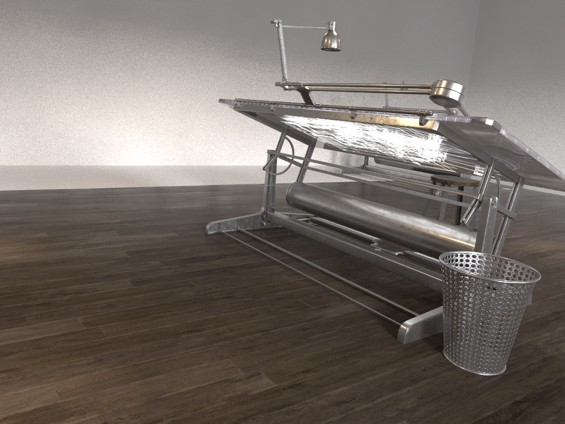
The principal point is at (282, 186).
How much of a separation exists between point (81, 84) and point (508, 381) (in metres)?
5.50

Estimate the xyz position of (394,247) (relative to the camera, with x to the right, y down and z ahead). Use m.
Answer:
(0.78, 0.42, 3.40)

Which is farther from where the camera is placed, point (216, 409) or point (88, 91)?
point (88, 91)

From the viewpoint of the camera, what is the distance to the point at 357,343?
1913mm

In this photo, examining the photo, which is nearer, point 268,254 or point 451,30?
point 268,254

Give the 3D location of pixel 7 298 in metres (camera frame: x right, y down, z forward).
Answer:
(-1.16, 0.47, 2.06)

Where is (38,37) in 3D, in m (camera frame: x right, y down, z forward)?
(-2.72, -1.66, 5.45)

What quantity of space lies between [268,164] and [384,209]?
949 mm

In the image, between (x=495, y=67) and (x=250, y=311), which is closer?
(x=250, y=311)

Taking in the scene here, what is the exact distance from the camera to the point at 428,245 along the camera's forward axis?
2.55m

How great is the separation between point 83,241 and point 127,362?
58.0 inches

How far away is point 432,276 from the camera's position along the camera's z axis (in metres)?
2.39

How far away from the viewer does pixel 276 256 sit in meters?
2.95

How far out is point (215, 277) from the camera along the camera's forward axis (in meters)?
2.51

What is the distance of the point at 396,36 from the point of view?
8.66 metres

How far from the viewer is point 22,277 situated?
228 centimetres

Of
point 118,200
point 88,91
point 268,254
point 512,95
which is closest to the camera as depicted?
point 268,254

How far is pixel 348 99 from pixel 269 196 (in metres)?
5.09

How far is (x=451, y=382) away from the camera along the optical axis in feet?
5.53

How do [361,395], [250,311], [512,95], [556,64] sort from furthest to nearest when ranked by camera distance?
[512,95] > [556,64] > [250,311] > [361,395]

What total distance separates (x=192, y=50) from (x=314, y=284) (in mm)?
4804

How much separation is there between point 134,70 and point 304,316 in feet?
16.0

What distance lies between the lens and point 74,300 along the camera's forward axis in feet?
6.86
